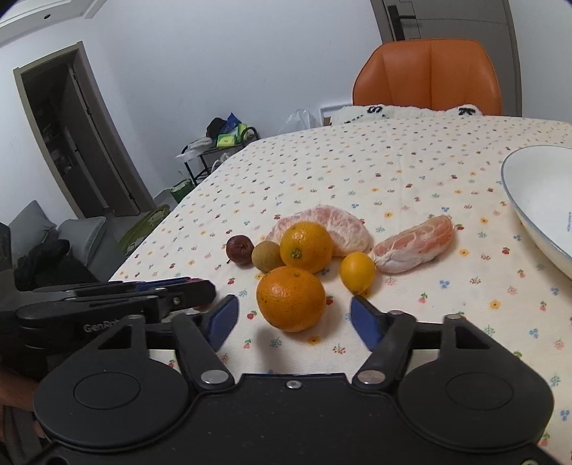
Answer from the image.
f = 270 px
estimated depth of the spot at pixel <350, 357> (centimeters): 14.0
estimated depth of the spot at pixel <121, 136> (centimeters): 212.2
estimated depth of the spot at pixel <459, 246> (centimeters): 17.6
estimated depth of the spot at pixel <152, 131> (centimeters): 215.0
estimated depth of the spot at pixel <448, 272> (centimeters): 16.3
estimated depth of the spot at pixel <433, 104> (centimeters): 65.6
